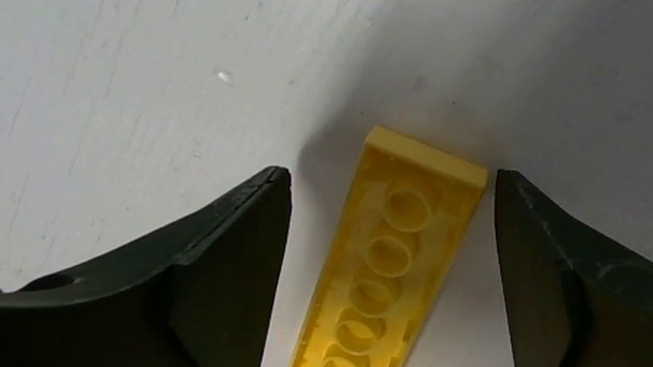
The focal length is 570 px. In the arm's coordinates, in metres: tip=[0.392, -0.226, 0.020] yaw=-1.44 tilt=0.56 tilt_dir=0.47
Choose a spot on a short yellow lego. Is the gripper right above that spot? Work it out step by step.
Short yellow lego: at (413, 198)
Spot straight below the gripper: (389, 180)
Error right in the image ≈ 0.008 m
Error up in the image ≈ -0.002 m
Image right, in the arm's axes = (cos(yaw), sin(yaw)) = (cos(-1.44), sin(-1.44)) = (0.130, -0.991)
Image up, in the arm's axes = (-sin(yaw), cos(yaw)) = (0.991, 0.130)
Move = error right × image right + error up × image up = 0.008 × (0.130, -0.991) + (-0.002) × (0.991, 0.130) = (-0.001, -0.008) m
Target = tip + move = (0.392, -0.226) + (-0.001, -0.008) = (0.391, -0.234) m
Length of the move = √((-0.001)² + (-0.008)²) = 0.008 m
Lined up (within 0.02 m)? 0.008 < 0.02, so yes
